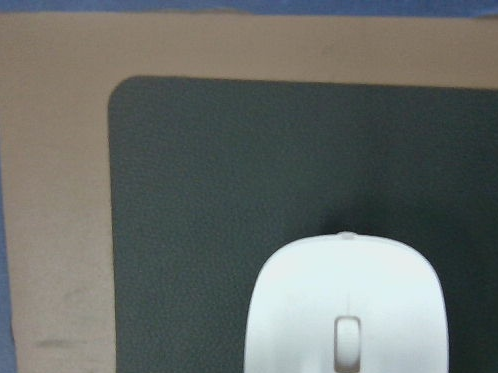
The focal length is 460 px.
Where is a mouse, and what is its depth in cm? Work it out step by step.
Location: (347, 344)
Opposite edges: (245, 356), (447, 356)
Size in pixels = 447 - 245 = 202 px
True size ~ 6.2 cm
Depth = focal length * true size / size in pixels = 460 * 6.2 / 202 = 14.1 cm
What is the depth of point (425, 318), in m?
0.142
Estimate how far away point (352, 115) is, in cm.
15.3
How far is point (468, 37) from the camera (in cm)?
14.8
